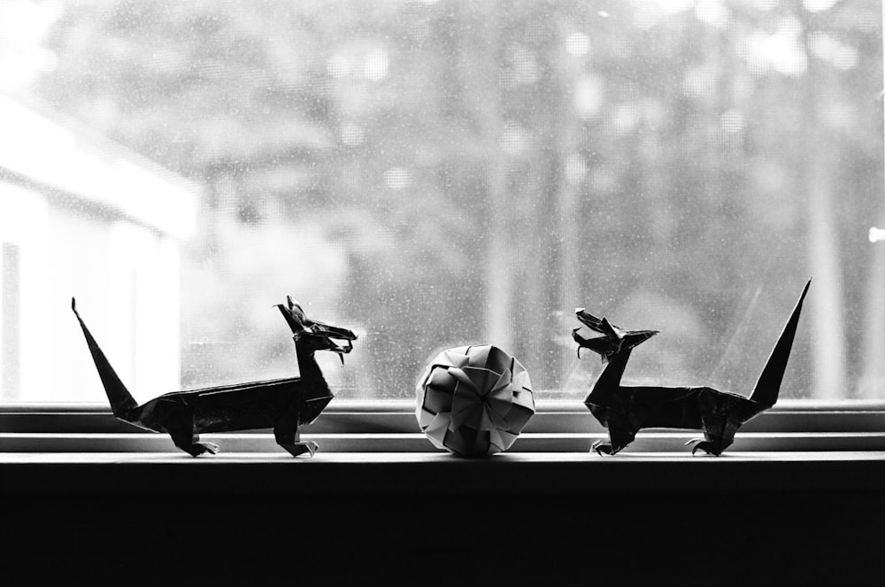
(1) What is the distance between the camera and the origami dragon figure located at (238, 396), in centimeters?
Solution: I'd say 51.5 cm.
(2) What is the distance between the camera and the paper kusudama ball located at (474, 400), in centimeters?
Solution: I'd say 50.0 cm.
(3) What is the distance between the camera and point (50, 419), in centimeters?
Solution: I'd say 57.0 cm.
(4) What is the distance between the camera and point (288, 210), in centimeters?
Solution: I'd say 58.8 cm.
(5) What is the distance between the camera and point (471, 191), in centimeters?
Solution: I'd say 58.9 cm.
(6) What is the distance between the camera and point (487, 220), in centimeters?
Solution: I'd say 58.8 cm.
